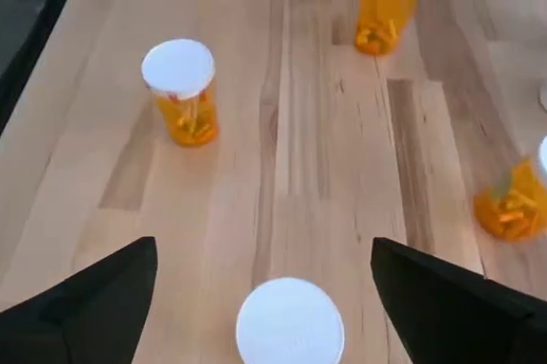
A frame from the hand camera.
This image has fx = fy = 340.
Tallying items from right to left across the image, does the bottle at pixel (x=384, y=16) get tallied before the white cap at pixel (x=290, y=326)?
yes

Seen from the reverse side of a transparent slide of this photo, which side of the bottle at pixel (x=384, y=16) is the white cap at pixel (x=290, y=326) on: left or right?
right

